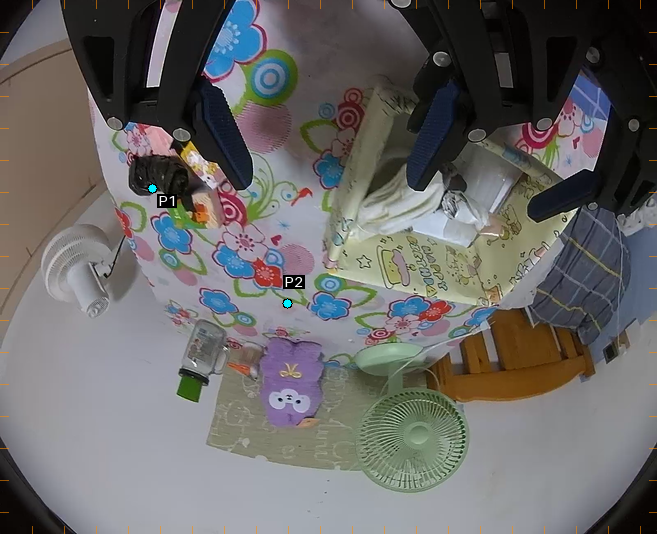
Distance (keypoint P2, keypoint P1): 11.3 in
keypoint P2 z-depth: 16.9 in
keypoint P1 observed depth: 9.4 in
